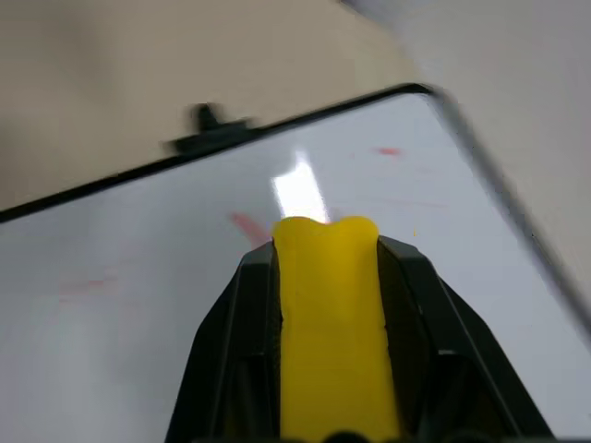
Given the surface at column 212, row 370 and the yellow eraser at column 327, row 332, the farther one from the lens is the yellow eraser at column 327, row 332.
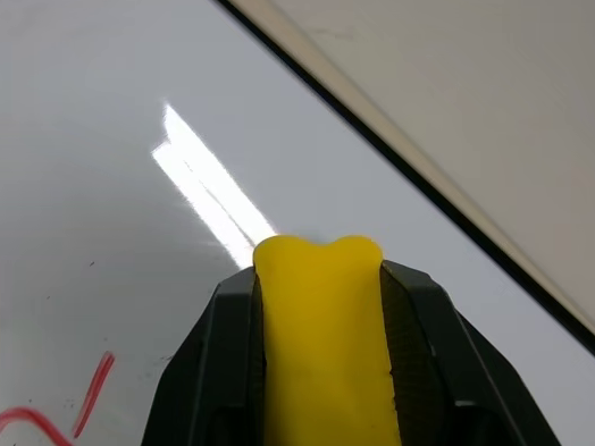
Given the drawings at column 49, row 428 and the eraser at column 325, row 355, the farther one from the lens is the drawings.
